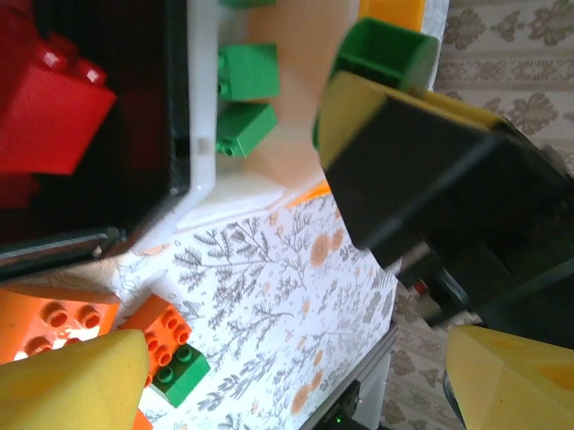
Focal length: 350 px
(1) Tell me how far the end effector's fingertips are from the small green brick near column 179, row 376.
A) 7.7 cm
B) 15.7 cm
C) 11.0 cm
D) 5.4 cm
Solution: B
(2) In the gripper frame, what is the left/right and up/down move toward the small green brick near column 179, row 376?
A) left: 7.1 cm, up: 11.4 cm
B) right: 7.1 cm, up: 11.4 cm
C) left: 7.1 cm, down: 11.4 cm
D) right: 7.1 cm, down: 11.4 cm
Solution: C
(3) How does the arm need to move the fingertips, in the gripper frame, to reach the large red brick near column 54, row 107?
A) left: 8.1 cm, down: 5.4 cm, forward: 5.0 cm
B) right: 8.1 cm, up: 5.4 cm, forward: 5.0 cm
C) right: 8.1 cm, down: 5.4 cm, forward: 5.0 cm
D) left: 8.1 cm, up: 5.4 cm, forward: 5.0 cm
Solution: D
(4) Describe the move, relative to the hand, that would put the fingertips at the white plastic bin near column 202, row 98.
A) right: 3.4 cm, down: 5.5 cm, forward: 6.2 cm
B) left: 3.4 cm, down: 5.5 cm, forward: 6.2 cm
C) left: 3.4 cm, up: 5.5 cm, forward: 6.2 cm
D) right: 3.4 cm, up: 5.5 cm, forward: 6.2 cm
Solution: C
